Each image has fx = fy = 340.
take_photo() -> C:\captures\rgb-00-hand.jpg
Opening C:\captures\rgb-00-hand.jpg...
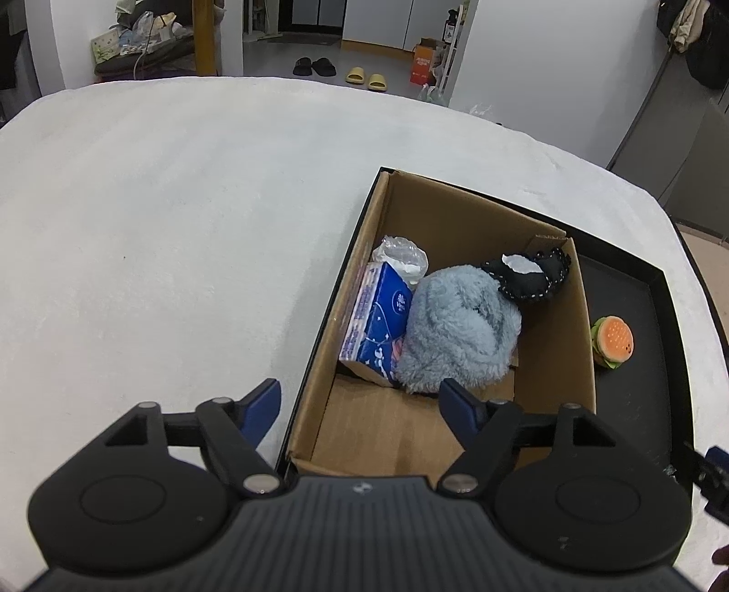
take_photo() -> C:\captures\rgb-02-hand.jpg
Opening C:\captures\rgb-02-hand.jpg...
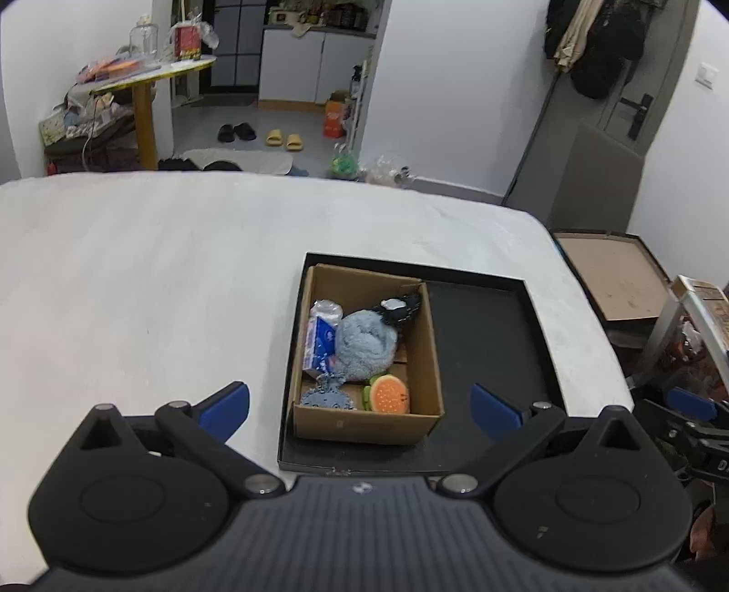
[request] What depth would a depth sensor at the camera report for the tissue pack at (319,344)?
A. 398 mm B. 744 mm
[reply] A.
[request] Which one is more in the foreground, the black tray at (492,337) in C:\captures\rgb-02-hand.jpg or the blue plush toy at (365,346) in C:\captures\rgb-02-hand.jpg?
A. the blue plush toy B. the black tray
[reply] A.
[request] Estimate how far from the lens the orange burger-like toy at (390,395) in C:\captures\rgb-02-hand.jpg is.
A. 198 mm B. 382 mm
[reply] B.
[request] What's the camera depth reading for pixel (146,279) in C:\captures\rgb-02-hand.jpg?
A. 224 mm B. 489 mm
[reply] B.
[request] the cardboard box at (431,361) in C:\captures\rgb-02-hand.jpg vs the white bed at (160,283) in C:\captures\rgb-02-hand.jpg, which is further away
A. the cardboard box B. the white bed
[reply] B.
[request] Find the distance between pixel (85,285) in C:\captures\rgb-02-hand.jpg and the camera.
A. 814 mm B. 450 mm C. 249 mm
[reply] B.
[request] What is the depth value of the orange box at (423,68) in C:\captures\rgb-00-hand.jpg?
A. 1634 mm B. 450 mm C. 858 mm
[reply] A.
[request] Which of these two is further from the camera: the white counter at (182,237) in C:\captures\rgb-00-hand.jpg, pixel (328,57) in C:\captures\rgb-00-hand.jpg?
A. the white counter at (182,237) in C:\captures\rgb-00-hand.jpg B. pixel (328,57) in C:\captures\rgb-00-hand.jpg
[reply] B.
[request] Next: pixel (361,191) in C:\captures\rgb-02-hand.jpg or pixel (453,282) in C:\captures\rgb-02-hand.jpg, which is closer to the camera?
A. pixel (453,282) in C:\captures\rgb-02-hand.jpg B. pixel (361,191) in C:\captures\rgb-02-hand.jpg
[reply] A.
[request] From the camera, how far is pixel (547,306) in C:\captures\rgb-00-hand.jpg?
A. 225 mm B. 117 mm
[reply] A.
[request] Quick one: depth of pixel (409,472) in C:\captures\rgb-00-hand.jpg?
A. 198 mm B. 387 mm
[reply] A.
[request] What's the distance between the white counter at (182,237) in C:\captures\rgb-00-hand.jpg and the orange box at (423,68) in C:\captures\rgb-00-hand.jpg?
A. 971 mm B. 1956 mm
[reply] B.
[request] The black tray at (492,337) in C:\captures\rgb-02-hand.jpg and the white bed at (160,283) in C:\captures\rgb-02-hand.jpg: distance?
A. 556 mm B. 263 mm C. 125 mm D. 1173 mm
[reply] A.
